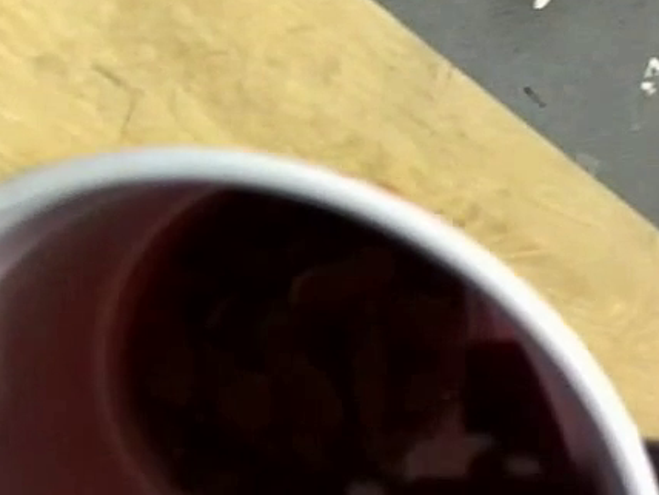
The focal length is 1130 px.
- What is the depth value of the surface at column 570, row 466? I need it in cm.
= 12.4
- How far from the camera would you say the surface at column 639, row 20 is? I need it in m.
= 1.779
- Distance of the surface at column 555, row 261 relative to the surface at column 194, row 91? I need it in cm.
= 23.1
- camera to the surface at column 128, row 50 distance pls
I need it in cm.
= 33.1
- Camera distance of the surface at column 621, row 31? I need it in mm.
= 1748
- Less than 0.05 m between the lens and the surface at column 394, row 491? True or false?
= False
